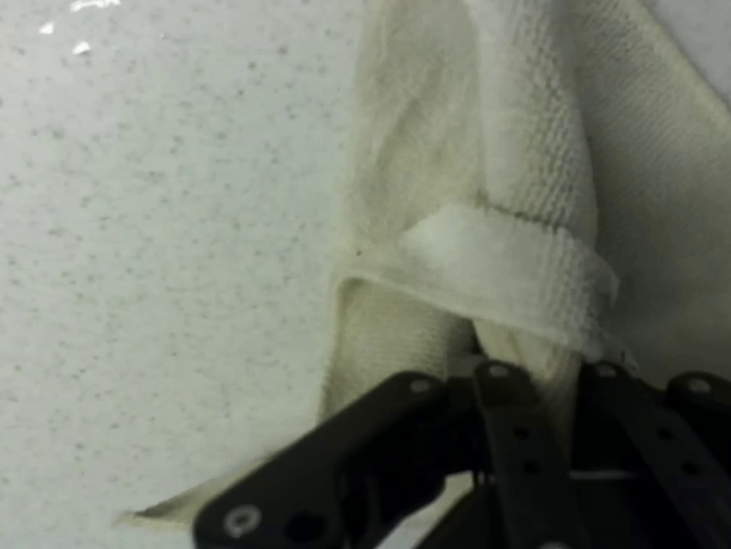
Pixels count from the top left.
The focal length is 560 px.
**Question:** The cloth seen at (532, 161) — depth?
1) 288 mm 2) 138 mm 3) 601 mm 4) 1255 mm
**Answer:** 2

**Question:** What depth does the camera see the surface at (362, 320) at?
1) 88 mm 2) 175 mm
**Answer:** 2

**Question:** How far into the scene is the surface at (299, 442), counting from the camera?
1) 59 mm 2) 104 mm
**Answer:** 2

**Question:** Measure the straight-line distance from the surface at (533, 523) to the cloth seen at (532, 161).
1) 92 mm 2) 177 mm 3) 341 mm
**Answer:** 1

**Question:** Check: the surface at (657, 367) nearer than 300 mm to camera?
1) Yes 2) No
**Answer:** 1

